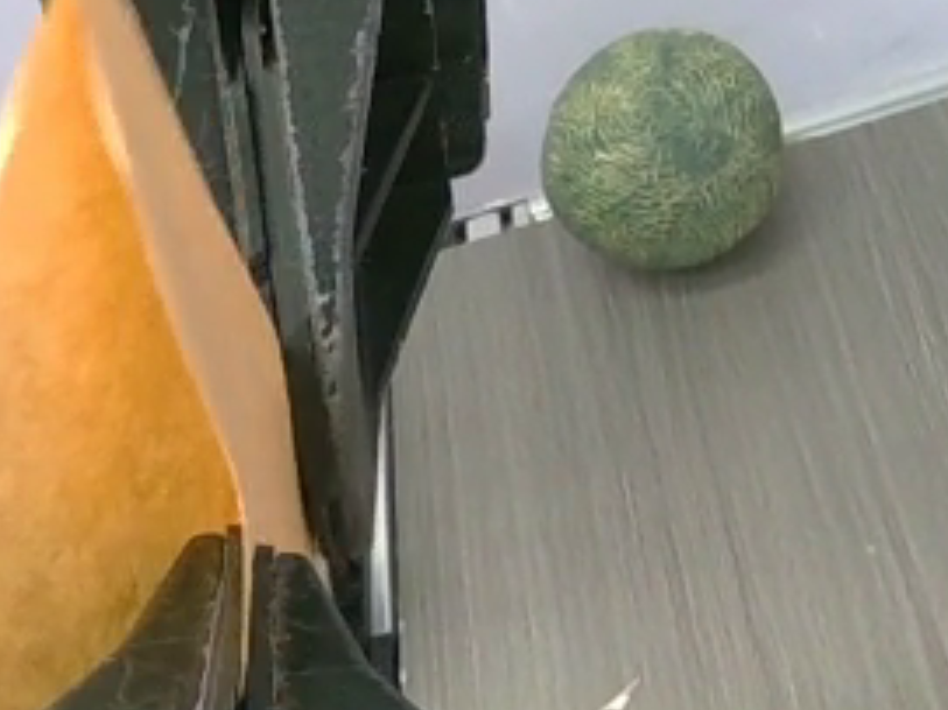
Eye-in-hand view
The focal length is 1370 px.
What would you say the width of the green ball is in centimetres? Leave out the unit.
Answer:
11.5
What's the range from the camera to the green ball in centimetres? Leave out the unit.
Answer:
65.5
